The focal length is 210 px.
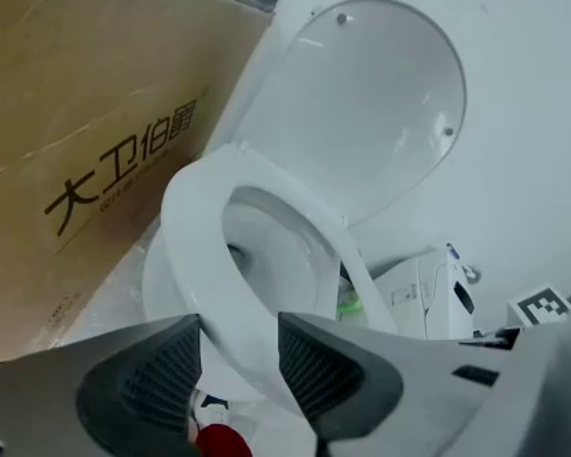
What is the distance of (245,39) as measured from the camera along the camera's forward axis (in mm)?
345

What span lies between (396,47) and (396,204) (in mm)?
569

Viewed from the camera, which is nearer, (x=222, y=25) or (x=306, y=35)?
(x=222, y=25)

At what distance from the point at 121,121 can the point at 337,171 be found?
0.39 meters

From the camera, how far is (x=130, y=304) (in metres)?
0.47

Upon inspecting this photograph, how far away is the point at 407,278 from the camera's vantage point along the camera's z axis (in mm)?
789

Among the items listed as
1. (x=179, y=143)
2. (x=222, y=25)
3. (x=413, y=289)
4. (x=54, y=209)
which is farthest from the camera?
(x=413, y=289)

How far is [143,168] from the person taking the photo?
12.10 inches

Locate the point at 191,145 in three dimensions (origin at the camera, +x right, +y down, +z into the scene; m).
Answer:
(-0.240, -0.220, 0.482)

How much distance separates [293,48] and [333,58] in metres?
0.07

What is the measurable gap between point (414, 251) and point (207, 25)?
104.9cm

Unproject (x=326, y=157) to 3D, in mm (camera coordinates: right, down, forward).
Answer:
(85, -140, 406)

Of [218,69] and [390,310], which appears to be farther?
[390,310]

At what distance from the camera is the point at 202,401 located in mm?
447

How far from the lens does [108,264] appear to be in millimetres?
405

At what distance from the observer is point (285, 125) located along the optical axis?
1.214 ft

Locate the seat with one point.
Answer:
(201, 253)

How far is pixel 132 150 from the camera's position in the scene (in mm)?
239
